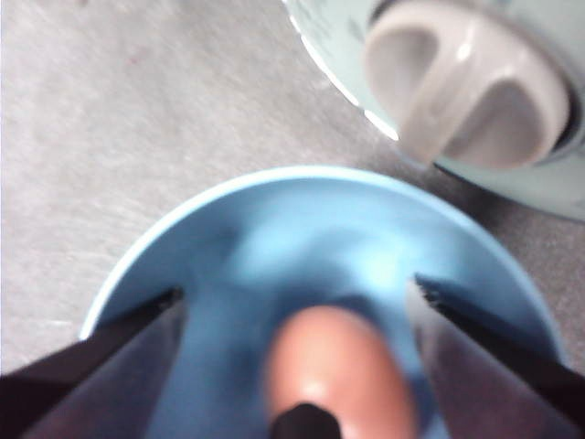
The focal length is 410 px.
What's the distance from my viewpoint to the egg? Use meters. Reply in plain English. 0.116 m, roughly.
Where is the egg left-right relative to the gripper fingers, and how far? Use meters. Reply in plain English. About 0.009 m to the right.
